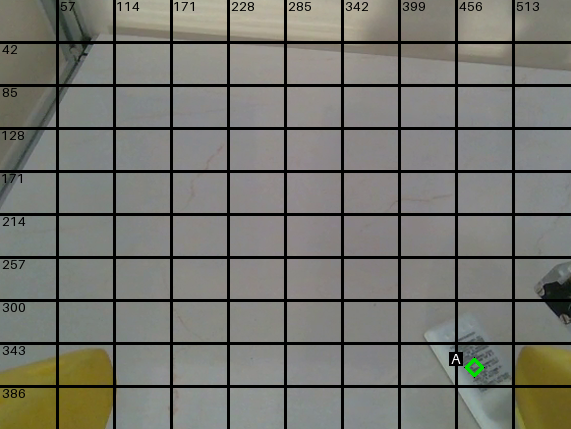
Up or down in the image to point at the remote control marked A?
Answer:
down
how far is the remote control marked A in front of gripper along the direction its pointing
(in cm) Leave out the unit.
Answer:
16.5
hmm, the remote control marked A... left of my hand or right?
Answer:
right
